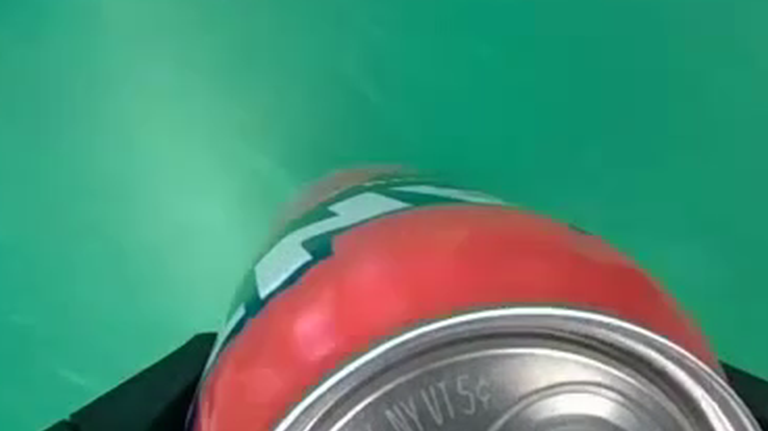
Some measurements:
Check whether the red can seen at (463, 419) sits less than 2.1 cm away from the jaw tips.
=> Nope.
